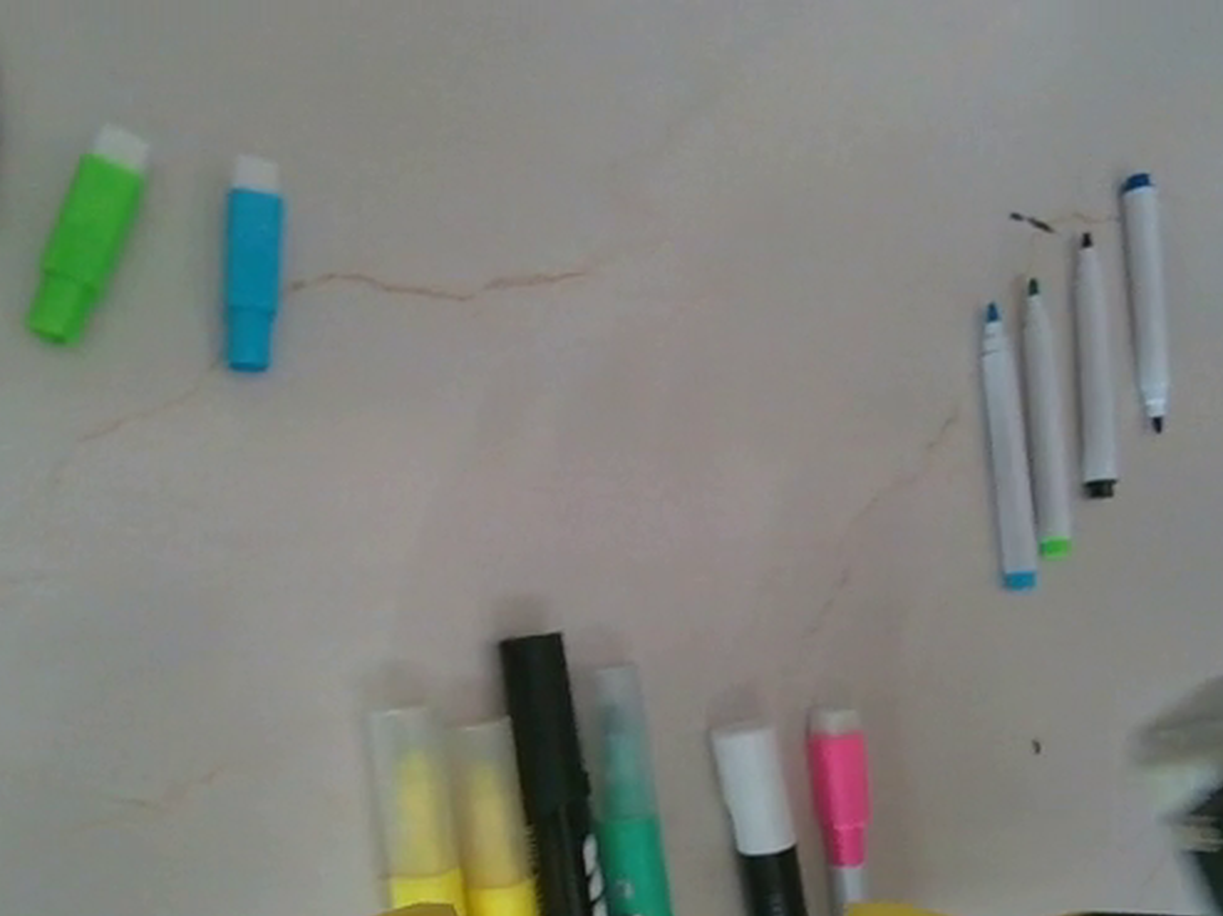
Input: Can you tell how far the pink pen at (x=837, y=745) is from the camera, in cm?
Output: It's roughly 25.4 cm from the lens.
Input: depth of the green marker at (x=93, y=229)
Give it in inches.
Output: 7.1 in.
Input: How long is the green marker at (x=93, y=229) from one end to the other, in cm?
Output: It measures roughly 4.3 cm.
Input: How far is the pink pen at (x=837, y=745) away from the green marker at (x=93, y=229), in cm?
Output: I'd say 20.2 cm.
